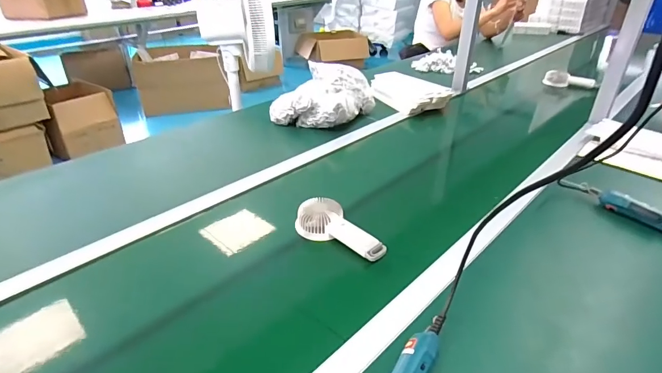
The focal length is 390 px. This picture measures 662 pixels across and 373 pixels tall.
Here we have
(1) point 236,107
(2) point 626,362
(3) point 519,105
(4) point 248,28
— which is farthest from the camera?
(3) point 519,105

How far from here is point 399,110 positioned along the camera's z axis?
1162 millimetres

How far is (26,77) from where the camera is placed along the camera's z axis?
1.83 meters

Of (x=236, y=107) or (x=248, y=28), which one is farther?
(x=236, y=107)

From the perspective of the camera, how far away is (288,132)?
1.14 m

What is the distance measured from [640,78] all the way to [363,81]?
103.1cm

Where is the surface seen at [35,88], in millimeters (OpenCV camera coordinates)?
(-1412, -468, 1885)

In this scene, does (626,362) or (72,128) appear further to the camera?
(72,128)

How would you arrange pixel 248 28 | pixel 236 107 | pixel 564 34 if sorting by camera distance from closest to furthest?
pixel 248 28 < pixel 236 107 < pixel 564 34

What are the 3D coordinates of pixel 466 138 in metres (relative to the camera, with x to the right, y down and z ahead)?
(0.590, -0.209, 1.720)

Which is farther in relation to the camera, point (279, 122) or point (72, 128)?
point (72, 128)

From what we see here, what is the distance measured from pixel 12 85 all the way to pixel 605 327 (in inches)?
91.35

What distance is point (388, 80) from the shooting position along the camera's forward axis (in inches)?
50.26

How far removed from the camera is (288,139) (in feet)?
3.80

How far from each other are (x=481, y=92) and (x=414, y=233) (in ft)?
2.58

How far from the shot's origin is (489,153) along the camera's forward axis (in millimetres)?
1644

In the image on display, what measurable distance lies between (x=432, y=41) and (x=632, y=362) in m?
1.75

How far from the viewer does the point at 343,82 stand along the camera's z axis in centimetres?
112.2

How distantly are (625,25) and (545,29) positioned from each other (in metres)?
1.12

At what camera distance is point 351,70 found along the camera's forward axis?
1.14 meters

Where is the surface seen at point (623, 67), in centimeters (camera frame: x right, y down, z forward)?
(73.4, -29.8, 99.2)

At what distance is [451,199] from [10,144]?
2076 mm

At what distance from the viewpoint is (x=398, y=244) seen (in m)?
1.49
